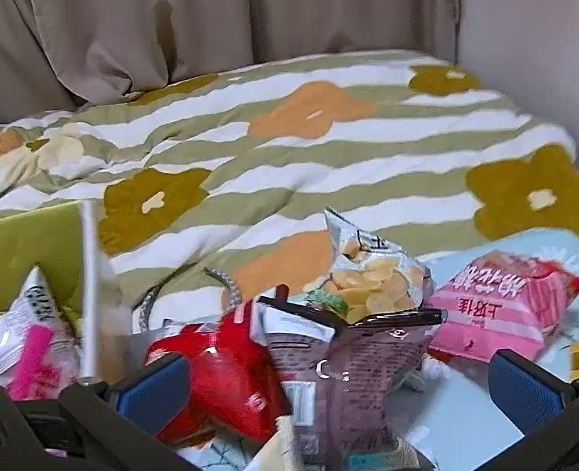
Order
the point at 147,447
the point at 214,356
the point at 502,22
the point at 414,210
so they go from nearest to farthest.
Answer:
the point at 147,447 → the point at 214,356 → the point at 414,210 → the point at 502,22

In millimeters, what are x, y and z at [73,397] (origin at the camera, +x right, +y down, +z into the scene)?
(-48, 35, 91)

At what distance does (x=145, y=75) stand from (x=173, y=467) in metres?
1.348

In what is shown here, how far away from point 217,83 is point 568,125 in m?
0.900

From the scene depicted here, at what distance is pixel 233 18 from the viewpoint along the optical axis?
127.1 centimetres

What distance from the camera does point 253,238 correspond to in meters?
0.740

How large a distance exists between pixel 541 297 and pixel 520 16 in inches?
42.13

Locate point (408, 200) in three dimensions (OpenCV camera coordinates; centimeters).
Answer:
(20.0, -6.1, 77.4)

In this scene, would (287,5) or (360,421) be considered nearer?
(360,421)

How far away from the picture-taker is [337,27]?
53.23 inches

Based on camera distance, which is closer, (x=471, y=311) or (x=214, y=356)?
(x=214, y=356)

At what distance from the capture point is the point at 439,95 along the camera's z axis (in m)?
1.037

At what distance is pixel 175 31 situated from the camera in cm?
118.8

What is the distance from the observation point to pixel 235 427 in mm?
257

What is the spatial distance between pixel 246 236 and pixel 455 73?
77.2 cm

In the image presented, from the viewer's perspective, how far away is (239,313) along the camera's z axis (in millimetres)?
302

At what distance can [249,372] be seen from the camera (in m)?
0.272

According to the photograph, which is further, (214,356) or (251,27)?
(251,27)

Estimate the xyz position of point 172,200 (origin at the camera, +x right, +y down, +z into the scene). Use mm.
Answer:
(-212, -63, 828)

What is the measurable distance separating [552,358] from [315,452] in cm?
21.0

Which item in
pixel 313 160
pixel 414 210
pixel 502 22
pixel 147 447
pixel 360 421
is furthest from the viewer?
pixel 502 22

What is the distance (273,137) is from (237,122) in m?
0.124

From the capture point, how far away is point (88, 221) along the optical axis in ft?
0.998
